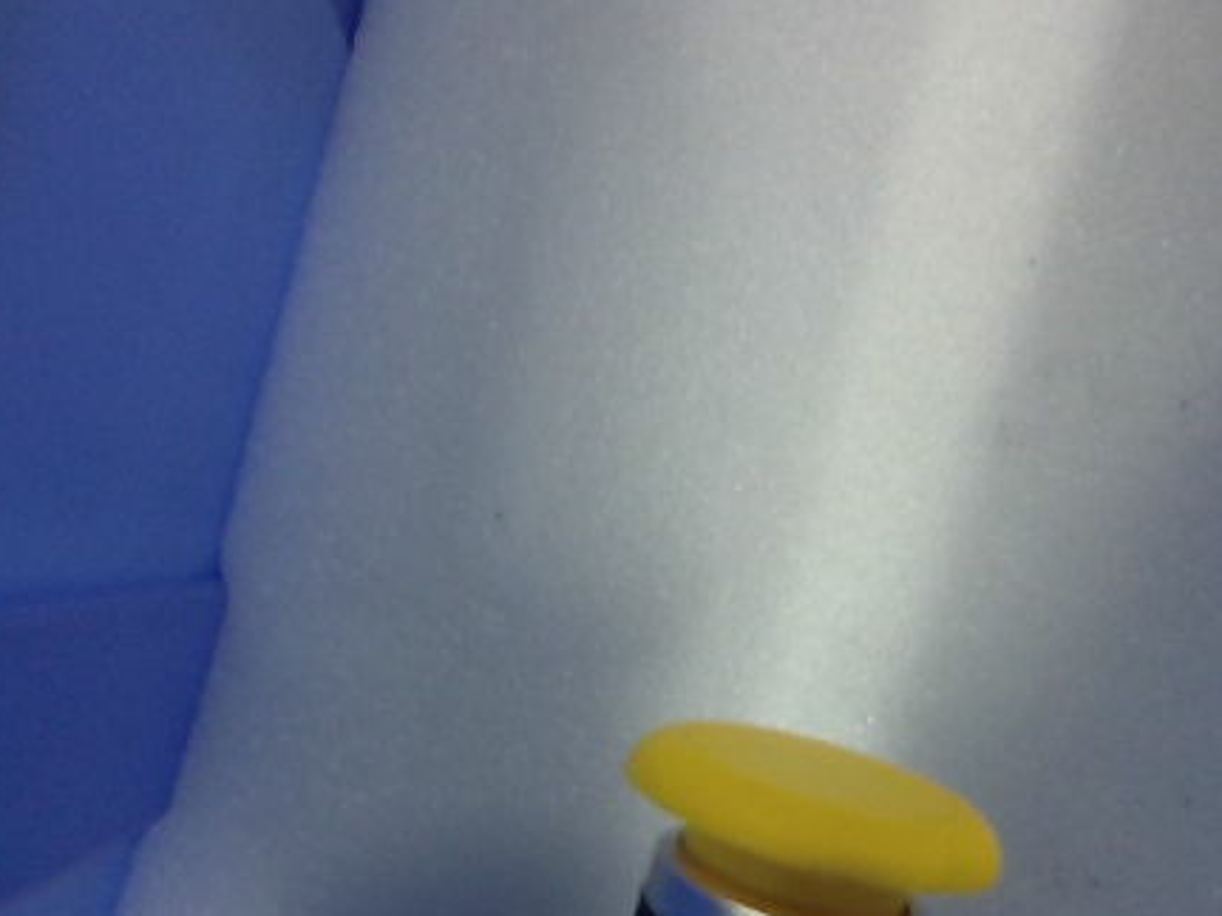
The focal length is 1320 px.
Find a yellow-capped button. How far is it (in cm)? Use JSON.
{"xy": [812, 832], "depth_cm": 14.4}
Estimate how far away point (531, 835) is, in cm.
19.1
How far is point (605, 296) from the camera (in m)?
0.188
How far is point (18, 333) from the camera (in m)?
0.111
